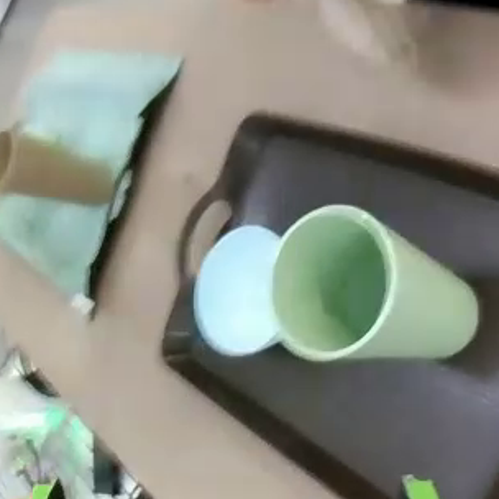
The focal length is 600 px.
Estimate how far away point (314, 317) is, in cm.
37.5
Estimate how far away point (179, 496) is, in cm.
63.7
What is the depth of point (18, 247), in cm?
91.5
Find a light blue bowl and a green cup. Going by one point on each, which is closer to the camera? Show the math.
Light blue bowl: pixel (233, 286), depth ≈ 52.7 cm
Green cup: pixel (360, 294), depth ≈ 41.1 cm
Comparison: 41.1 < 52.7
Answer: green cup
